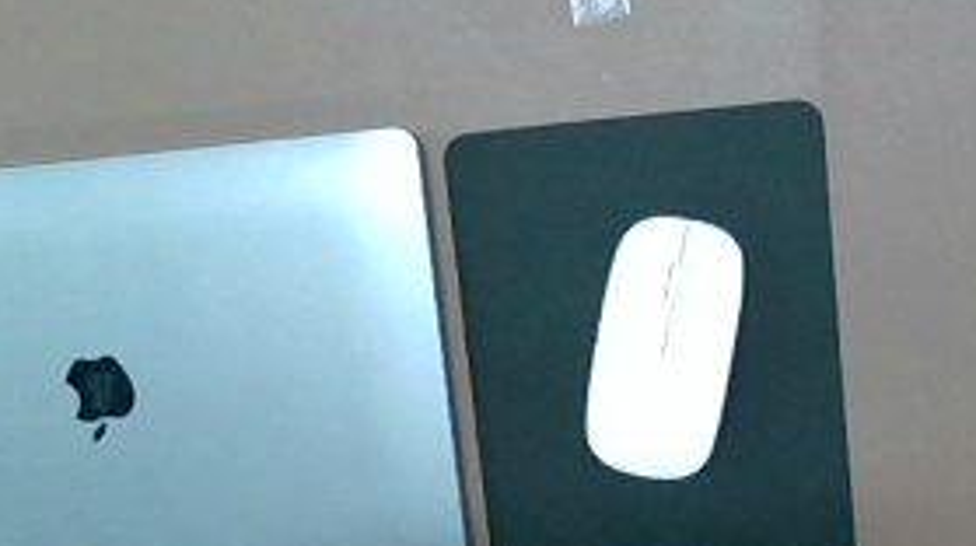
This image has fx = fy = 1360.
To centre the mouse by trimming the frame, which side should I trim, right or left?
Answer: left
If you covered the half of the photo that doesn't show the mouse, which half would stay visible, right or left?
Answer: right
